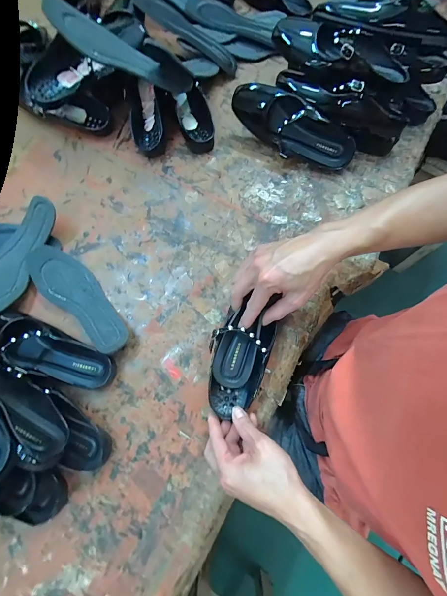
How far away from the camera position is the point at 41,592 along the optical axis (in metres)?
0.35

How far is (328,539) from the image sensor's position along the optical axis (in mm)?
275

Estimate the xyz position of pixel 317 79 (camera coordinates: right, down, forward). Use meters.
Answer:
(0.160, -0.371, 0.477)

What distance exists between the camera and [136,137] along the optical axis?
505 mm

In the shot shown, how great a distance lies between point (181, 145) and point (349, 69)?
29.9cm

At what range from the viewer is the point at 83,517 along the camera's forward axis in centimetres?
37.2

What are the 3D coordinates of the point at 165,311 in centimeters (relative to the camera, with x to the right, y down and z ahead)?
(-9.4, 2.2, 45.1)

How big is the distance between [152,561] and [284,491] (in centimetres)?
21.7

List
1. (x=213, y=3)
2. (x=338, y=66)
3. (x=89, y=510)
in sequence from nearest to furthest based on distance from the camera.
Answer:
(x=89, y=510)
(x=338, y=66)
(x=213, y=3)

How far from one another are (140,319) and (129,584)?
0.34 metres

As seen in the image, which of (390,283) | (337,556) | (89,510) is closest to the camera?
(337,556)

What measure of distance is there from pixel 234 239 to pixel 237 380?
235 millimetres

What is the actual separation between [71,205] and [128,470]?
0.46 m

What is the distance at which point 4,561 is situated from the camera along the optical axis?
35.6cm

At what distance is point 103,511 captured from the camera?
1.224ft

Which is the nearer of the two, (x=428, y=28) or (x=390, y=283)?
(x=428, y=28)

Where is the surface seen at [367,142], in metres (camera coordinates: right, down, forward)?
(0.256, -0.277, 0.500)

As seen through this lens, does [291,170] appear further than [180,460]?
Yes

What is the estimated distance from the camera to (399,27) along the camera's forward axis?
44.7 cm

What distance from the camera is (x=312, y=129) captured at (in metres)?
0.49

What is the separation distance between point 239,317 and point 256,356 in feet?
0.20

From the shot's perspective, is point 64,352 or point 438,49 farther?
point 438,49

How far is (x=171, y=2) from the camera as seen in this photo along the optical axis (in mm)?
579
